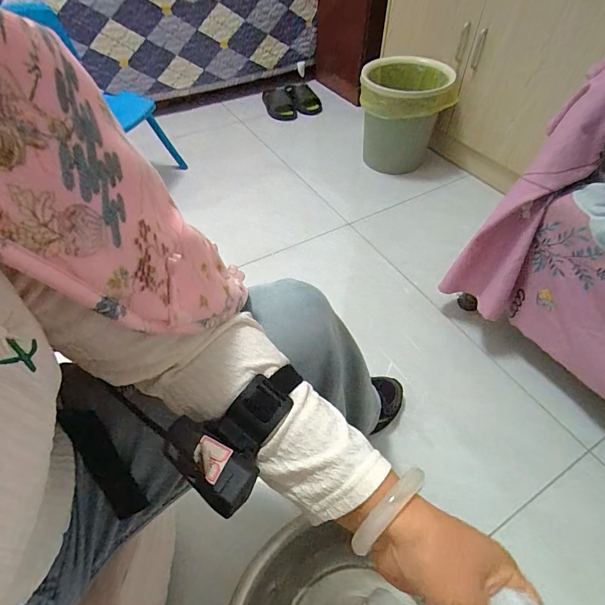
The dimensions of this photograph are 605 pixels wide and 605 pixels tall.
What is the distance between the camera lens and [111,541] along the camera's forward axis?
1.230ft

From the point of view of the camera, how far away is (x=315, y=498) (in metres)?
0.277

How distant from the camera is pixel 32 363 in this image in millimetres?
192

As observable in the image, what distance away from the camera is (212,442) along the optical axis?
27.1 cm

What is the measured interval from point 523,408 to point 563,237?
1.273 ft

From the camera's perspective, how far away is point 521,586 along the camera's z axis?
257 millimetres

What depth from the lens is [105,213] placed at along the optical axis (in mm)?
181

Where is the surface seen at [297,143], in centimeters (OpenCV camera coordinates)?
(-2.6, -74.8, 180.3)

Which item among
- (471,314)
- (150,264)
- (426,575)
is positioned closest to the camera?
(150,264)

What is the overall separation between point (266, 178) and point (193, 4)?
2.297ft

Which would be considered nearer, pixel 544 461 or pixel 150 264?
pixel 150 264

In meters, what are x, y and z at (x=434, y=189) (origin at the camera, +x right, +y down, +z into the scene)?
(0.493, -0.423, 1.430)

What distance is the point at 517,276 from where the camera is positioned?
2.767 ft

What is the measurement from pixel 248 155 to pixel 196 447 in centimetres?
148.4

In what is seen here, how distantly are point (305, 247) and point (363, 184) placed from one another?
553 mm

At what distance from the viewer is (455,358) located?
96.4 cm

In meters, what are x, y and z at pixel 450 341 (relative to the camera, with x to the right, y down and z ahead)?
(0.384, 0.102, 0.989)

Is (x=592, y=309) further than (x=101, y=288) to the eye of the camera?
Yes

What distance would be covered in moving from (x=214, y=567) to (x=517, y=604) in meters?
0.581

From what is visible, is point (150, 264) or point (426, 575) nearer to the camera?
point (150, 264)

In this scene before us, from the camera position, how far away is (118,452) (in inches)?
14.26

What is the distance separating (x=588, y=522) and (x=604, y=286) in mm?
451

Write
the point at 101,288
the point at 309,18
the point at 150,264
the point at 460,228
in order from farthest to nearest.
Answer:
the point at 309,18 > the point at 460,228 > the point at 150,264 > the point at 101,288
